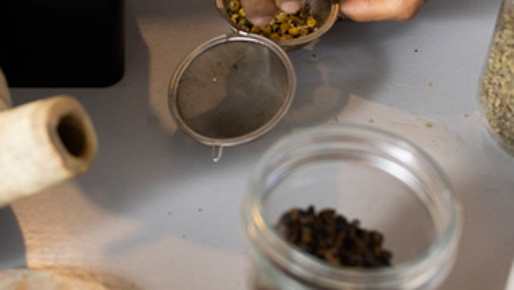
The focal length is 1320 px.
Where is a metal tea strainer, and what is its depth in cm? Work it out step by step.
Location: (231, 89)
Edges: (176, 120), (288, 59)
Size in pixels = √((288 − 176)² + (120 − 59)²) = 128 px
Physical size ≈ 5.9 cm
Distance from the camera = focal length × physical size ÷ size in pixels = 1320 × 5.9 ÷ 128 = 60.8 cm
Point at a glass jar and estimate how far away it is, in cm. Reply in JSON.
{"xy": [324, 284], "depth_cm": 47.7}
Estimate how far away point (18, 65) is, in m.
0.611
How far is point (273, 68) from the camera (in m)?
0.615
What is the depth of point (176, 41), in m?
0.649
